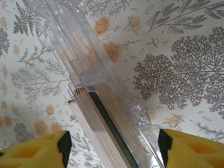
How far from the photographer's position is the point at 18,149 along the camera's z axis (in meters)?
0.066

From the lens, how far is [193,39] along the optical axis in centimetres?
14.8

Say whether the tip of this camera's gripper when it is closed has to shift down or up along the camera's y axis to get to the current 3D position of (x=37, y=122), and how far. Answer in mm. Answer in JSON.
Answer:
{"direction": "down", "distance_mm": 42}

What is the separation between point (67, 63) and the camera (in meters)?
0.216

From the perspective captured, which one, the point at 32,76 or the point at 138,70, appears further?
the point at 32,76

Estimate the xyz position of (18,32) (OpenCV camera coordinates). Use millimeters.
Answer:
(-173, -95, 248)

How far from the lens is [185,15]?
5.79 inches

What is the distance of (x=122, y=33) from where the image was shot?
0.177 metres

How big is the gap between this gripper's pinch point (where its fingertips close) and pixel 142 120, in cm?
9.9

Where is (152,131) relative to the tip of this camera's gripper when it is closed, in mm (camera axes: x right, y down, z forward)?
(51, 27, 89)

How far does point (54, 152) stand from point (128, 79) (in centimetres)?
13.2

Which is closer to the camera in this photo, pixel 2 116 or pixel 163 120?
pixel 163 120

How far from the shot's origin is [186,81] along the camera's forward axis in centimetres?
15.8

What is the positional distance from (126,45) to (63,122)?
17.3cm

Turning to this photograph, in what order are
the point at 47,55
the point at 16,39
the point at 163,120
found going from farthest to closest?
1. the point at 16,39
2. the point at 47,55
3. the point at 163,120

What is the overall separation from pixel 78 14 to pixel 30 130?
249mm

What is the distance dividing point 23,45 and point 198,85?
0.288 m

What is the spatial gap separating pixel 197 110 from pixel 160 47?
86mm

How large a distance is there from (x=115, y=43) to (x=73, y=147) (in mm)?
194

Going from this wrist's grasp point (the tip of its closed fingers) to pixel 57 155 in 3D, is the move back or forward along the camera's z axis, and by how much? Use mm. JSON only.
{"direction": "back", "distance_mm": 20}

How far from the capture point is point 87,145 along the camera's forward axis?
0.756 ft

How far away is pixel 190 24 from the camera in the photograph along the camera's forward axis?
14.7cm

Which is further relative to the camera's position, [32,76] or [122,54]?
[32,76]

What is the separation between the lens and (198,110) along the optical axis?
0.158 meters

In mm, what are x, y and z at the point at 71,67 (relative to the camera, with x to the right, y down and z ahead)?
(-65, -25, 212)

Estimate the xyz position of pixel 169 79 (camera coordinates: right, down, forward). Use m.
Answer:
(0.068, -0.006, 0.164)

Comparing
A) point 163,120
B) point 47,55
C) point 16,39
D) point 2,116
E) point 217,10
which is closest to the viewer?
point 217,10
